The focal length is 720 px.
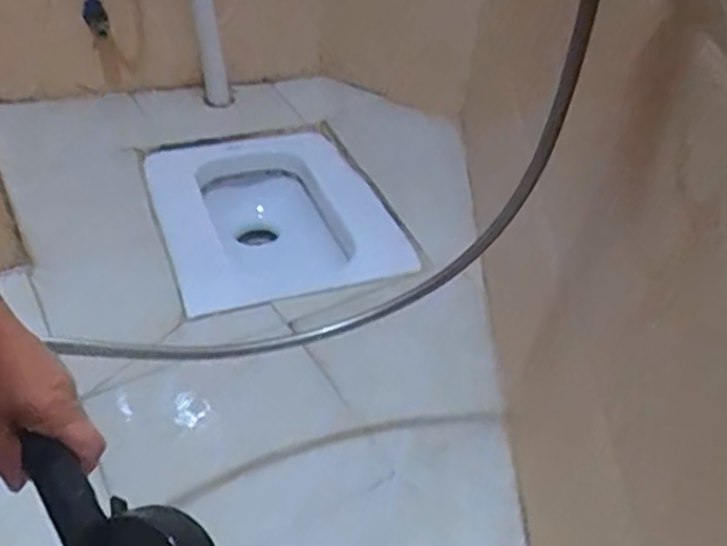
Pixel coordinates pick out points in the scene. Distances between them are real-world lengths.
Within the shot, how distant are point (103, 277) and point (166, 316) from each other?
0.161 m

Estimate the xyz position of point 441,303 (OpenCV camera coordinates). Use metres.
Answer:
(0.101, 0.040, 0.941)

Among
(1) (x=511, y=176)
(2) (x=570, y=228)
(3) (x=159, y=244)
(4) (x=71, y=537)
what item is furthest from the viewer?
(3) (x=159, y=244)

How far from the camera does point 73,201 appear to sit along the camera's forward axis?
132.1 cm

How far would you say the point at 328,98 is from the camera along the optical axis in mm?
1448

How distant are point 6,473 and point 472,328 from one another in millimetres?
616

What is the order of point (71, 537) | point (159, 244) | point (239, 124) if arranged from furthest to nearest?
1. point (239, 124)
2. point (159, 244)
3. point (71, 537)

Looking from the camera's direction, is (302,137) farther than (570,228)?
Yes

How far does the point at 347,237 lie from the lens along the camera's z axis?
1.241m

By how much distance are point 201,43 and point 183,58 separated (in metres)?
0.065

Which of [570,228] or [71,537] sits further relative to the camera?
[570,228]

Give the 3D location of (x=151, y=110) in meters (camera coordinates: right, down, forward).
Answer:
(-0.412, -0.315, 1.417)

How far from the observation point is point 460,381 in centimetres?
92.1

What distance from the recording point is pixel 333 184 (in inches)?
51.34

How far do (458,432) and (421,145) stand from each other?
0.601 metres

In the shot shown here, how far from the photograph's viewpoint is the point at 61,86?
1393 millimetres

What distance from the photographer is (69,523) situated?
0.395 meters

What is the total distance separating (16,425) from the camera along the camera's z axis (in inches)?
16.73

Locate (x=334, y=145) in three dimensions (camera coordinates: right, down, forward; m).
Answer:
(-0.055, -0.241, 1.367)

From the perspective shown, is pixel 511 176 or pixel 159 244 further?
pixel 159 244

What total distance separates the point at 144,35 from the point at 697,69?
4.015 feet

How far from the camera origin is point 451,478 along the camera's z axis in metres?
0.837

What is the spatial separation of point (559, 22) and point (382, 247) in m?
0.690
